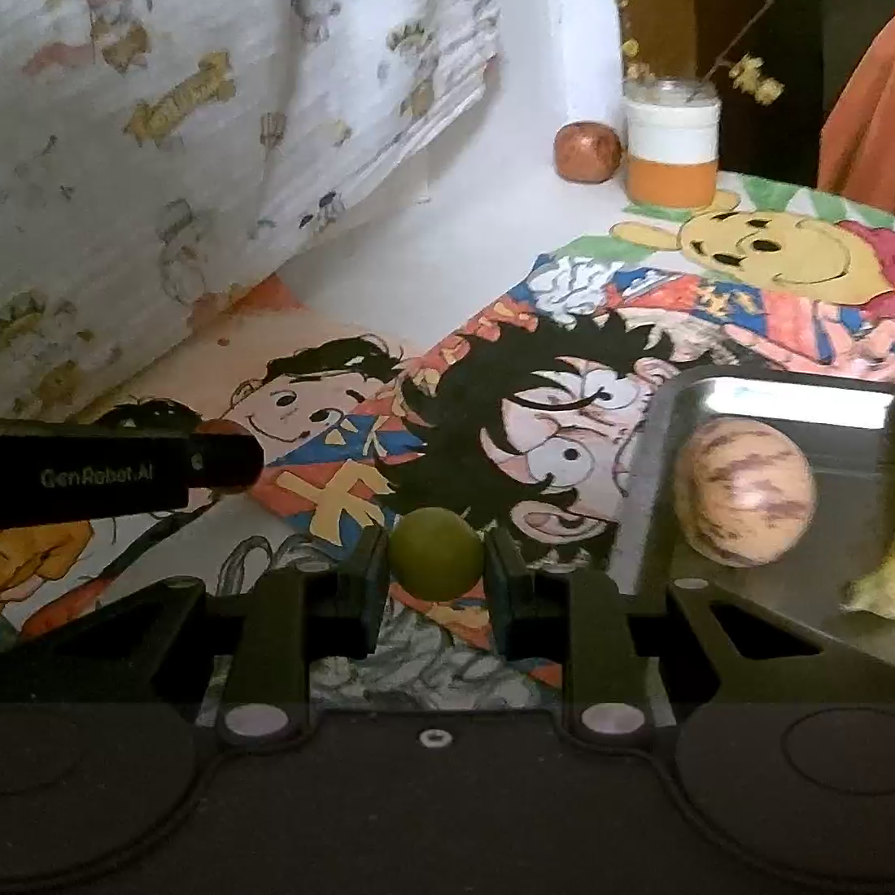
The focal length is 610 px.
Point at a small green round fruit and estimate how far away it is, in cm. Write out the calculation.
Position in the image: (435, 551)
Edges: (436, 508), (436, 601)
Size in the image = 601 − 508 = 93 px
Physical size ≈ 2.2 cm
Distance = focal length × physical size ÷ size in the image = 610 × 2.2 ÷ 93 = 14.4 cm
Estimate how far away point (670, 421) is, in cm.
25.5
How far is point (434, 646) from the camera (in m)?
0.193
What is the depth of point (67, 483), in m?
0.115
